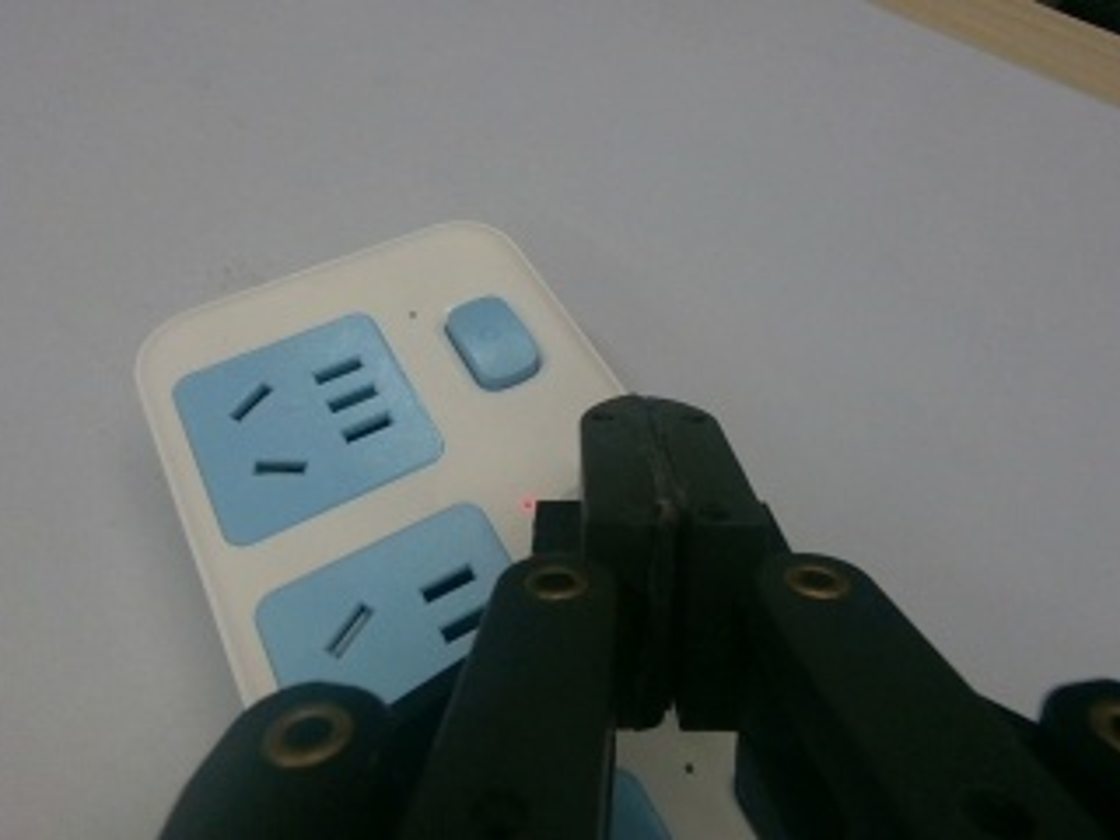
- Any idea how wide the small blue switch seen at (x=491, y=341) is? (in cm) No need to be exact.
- approx. 1 cm
